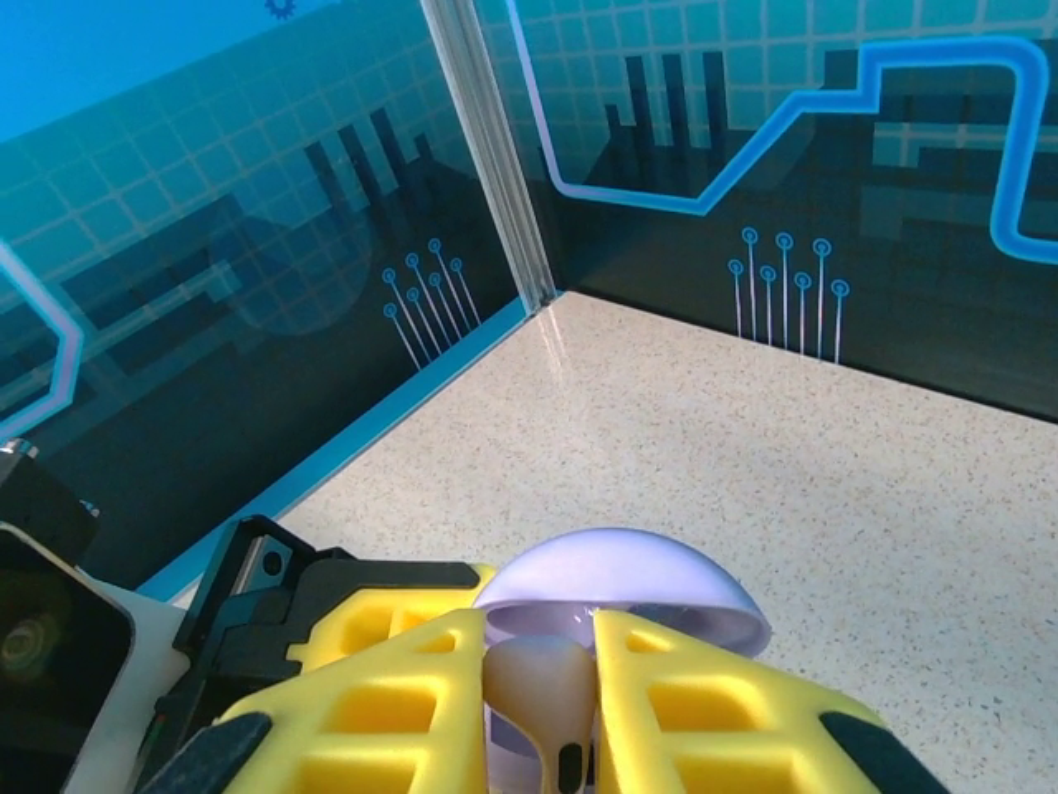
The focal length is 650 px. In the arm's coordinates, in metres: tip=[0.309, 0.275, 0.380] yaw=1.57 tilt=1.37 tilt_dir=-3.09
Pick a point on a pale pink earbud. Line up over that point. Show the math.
Pale pink earbud: at (554, 697)
Spot straight below the gripper: (541, 644)
Error right in the image ≈ 0.002 m
Error up in the image ≈ -0.010 m
Image right, in the arm's axes = (cos(yaw), sin(yaw)) = (cos(1.57), sin(1.57)) = (0.001, 1.000)
Image up, in the arm's axes = (-sin(yaw), cos(yaw)) = (-1.000, 0.001)
Move = error right × image right + error up × image up = 0.002 × (0.001, 1.000) + (-0.010) × (-1.000, 0.001) = (0.010, 0.002) m
Goal = tip + move = (0.309, 0.275) + (0.010, 0.002) = (0.319, 0.277) m
Length of the move = √(0.010² + 0.002²) = 0.010 m
Already lined up (within 0.02 m)? 0.010 < 0.02, so yes
